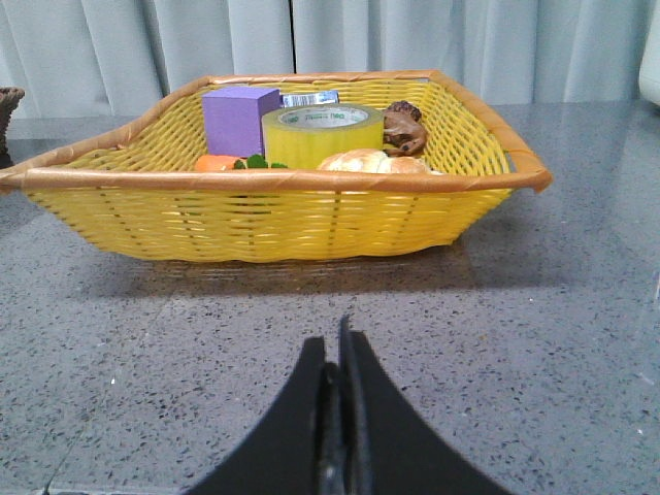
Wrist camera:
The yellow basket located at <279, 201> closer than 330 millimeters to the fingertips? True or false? true
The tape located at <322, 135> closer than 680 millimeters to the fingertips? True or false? true
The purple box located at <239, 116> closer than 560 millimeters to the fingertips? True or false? true
